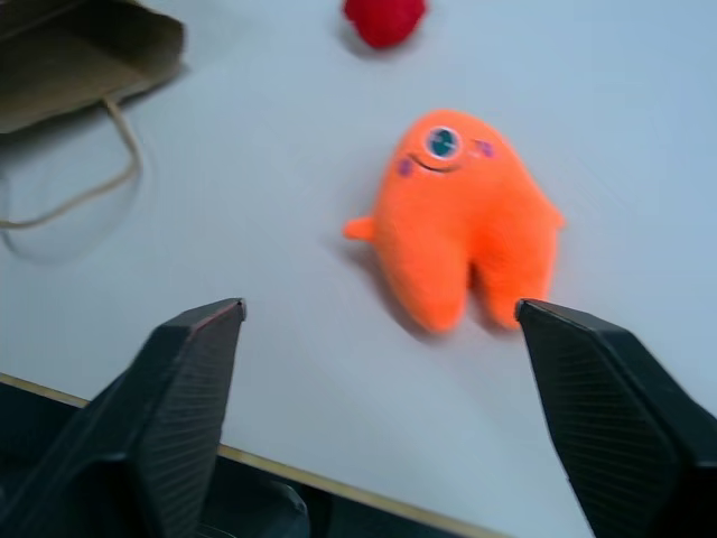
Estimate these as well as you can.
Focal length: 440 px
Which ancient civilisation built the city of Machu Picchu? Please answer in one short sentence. Machu Picchu was built by the Inca civilisation.
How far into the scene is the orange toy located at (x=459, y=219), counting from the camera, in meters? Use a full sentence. Along the camera's viewing axis, the orange toy located at (x=459, y=219) is 0.199 metres out.
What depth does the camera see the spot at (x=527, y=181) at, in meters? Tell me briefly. The depth of the spot at (x=527, y=181) is 0.204 metres.
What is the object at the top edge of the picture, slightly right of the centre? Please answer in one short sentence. It is a small, fuzzy red ball.
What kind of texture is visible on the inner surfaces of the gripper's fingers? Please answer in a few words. Parallel ridges.
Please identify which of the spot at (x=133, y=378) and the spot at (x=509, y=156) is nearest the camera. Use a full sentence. Between the spot at (x=133, y=378) and the spot at (x=509, y=156), the one more in the foreground is the spot at (x=133, y=378).
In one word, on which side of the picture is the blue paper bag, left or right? Left, though it is brown.
